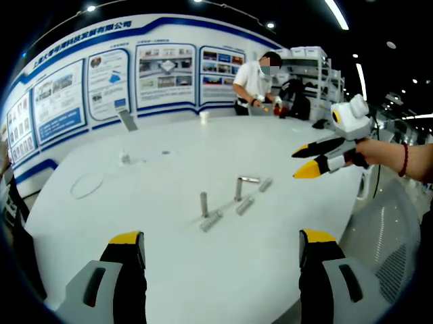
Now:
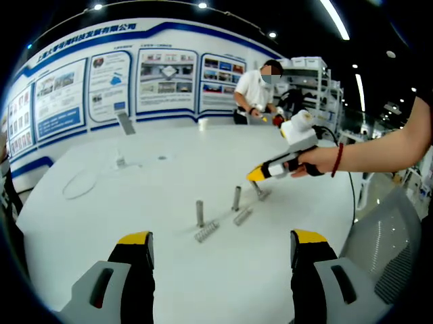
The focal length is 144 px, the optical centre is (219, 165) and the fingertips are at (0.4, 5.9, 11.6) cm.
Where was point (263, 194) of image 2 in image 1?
[264, 185]
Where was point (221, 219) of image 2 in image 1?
[224, 209]
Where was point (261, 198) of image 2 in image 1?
[262, 188]
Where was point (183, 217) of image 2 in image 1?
[188, 208]
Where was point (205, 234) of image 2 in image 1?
[209, 223]
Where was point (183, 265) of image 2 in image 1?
[189, 254]
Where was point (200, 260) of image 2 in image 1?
[205, 248]
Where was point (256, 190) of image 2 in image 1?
[258, 181]
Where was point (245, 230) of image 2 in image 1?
[248, 219]
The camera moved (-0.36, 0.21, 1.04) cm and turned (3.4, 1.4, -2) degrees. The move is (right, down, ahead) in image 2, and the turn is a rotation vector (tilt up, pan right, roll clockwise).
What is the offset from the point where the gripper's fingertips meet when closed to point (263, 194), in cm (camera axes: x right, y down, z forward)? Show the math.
In image 1: (264, 185)
Lens distortion: small
Corrected for the turn = (264, 185) rotated by (-3.4, -1.4, 2) degrees = (260, 195)
Parallax in x = 260 - 263 = -3 px, too small to triangulate
Depth ≈ 34.6 cm
Right of the camera ≈ 11.1 cm
Down from the camera ≈ 7.4 cm
From the fingertips = (right, down, depth) - fingertips = (11.1, 7.4, 34.6) - (0.4, 5.9, 11.6) = (10.7, 1.5, 23.0) cm
Would the fingertips close on that exact spot? no
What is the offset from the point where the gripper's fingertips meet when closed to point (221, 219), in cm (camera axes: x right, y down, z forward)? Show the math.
In image 1: (224, 209)
Lens distortion: small
Corrected for the turn = (224, 209) rotated by (-3.4, -1.4, 2) degrees = (219, 219)
Parallax in x = 219 - 221 = -2 px, too small to triangulate
Depth ≈ 27.3 cm
Right of the camera ≈ 0.4 cm
Down from the camera ≈ 10.9 cm
From the fingertips = (right, down, depth) - fingertips = (0.4, 10.9, 27.3) - (0.4, 5.9, 11.6) = (0.0, 5.0, 15.7) cm
Would the fingertips close on that exact spot? no
